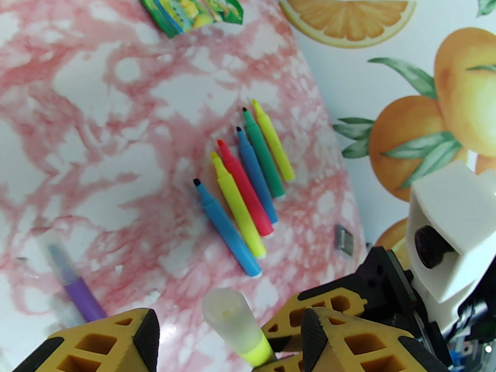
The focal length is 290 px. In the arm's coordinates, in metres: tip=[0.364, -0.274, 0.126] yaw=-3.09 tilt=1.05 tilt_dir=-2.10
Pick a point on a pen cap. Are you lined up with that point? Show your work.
Pen cap: pixel (226, 311)
Spot straight below the gripper: (213, 313)
Error right in the picture ≈ -0.003 m
Error up in the picture ≈ 0.001 m
Picture right, in the arm's axes = (cos(yaw), sin(yaw)) = (cos(-3.09), sin(-3.09)) = (-0.999, -0.052)
Picture up, in the arm's axes = (-sin(yaw), cos(yaw)) = (0.052, -0.999)
Move = error right × picture right + error up × picture up = -0.003 × (-0.999, -0.052) + 0.001 × (0.052, -0.999) = (0.003, -0.001) m
Target = tip + move = (0.364, -0.274) + (0.003, -0.001) = (0.367, -0.275) m
Length of the move = √(0.003² + (-0.001)²) = 0.003 m
Lined up (within 0.02 m)? 0.003 < 0.02, so yes
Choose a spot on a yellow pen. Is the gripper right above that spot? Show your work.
Yellow pen: pixel (228, 186)
Spot straight below the gripper: (213, 313)
Error right in the picture ≈ 0.122 m
Error up in the picture ≈ 0.102 m
Picture right, in the arm's axes = (cos(yaw), sin(yaw)) = (cos(-3.09), sin(-3.09)) = (-0.999, -0.052)
Picture up, in the arm's axes = (-sin(yaw), cos(yaw)) = (0.052, -0.999)
Move = error right × picture right + error up × picture up = 0.122 × (-0.999, -0.052) + 0.102 × (0.052, -0.999) = (-0.117, -0.108) m
Target = tip + move = (0.364, -0.274) + (-0.117, -0.108) = (0.247, -0.382) m
Length of the move = √((-0.117)² + (-0.108)²) = 0.159 m
Lined up (within 0.02 m)? 0.159 ≥ 0.02, so no
